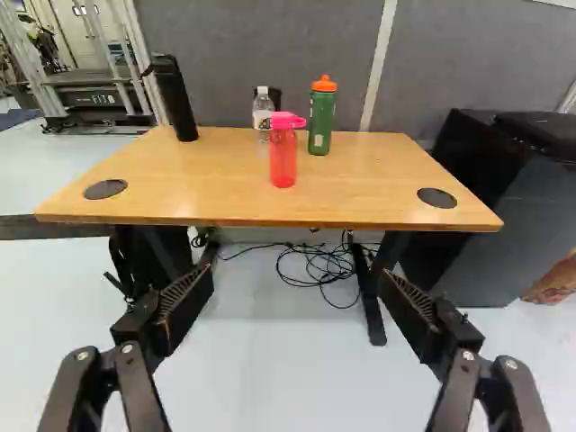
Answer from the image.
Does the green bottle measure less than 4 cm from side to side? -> nope
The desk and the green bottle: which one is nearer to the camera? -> the desk
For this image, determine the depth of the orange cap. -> about 59.6 cm
